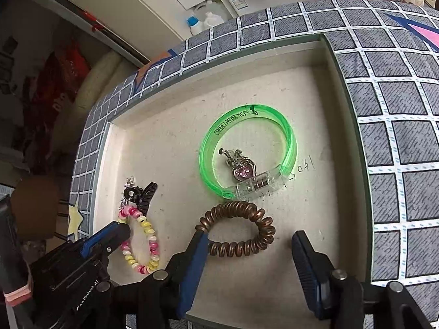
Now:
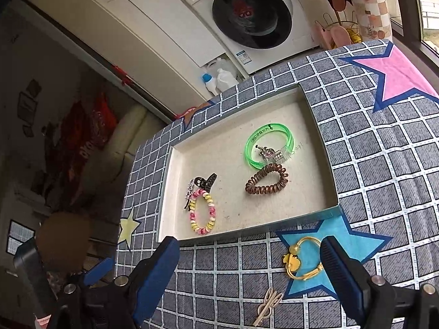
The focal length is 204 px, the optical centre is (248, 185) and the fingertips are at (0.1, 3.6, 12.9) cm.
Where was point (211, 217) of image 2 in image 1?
[153, 255]
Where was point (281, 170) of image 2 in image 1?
[261, 221]
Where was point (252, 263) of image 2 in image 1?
out of view
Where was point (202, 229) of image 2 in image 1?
[142, 267]
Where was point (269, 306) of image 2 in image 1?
out of view
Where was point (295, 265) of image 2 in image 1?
out of view
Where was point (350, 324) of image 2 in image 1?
out of view
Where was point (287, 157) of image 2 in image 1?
[279, 185]
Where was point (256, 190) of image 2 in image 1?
[212, 248]
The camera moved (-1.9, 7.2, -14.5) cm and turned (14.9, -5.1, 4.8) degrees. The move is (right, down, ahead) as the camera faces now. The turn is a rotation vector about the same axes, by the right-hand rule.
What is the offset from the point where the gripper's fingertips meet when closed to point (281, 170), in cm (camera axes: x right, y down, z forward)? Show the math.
Same point in image 1: (261, 221)
Lens distortion: small
Corrected for the turn = (261, 221) rotated by (-14.9, 5.1, -4.8) degrees = (287, 278)
Shift in y = 278 - 170 = 108 px
Pixels from centre = 278 - 185 = 93 px
Depth = (focal length * move down - pixels from centre * move ahead) / shift = (204 * 7.2 - 93 * (-14.5)) / 108 = (1468.8 - (-1348.5)) / 108 = 2817.3 / 108 = 26.1 cm
Right of the camera = (x - centre x) * depth / focal length = (281 - 248) * 26.1 / 204 = 4.2 cm
Down from the camera = (y - centre y) * depth / focal length = (170 - 185) * 26.1 / 204 = -1.9 cm
From the fingertips = (right, down, depth) - fingertips = (4.2, -1.9, 26.1) - (0.1, 3.6, 12.9) = (4.1, -5.5, 13.2) cm
Between the fingers? no
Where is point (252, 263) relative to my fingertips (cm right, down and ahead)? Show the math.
Same point in image 1: out of view, so can't triangulate
Depth ~ 24.9 cm
Right of the camera ~ 0.5 cm
Down from the camera ~ 10.1 cm
From the fingertips = (right, down, depth) - fingertips = (0.5, 10.1, 24.9) - (0.1, 3.6, 12.9) = (0.4, 6.5, 12.0) cm
Between the fingers? no
